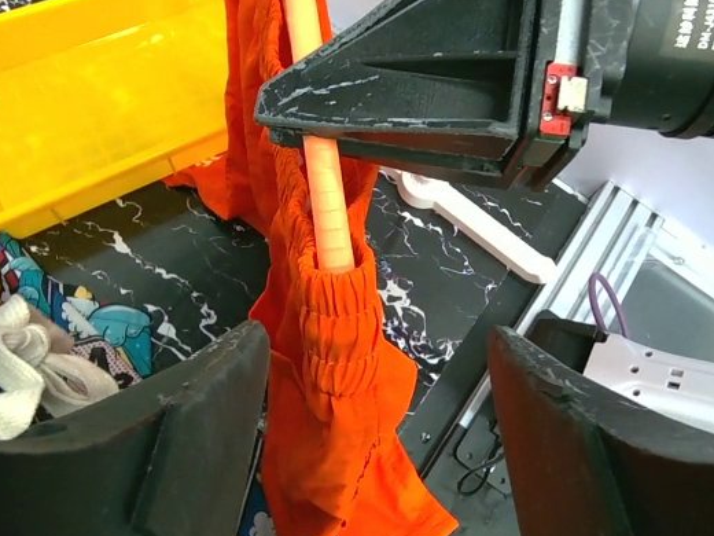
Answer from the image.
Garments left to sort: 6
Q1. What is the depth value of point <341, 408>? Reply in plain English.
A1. From the viewpoint of this photo, point <341, 408> is 18.5 centimeters away.

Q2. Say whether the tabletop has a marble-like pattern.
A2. Yes, the tabletop has a marble-like pattern.

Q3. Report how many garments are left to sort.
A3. There are 6 garments left to sort.

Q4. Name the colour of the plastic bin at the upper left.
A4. Yellow

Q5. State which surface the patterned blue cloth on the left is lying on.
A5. The patterned blue cloth is lying on the black tabletop with white veins.

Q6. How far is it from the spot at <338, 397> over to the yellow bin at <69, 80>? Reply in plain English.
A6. distance from the spot at <338, 397> to the yellow bin at <69, 80> is roughly 63.9 centimeters

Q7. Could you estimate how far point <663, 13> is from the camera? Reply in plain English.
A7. In camera coordinates, point <663, 13> has a depth of 13.8 centimeters.

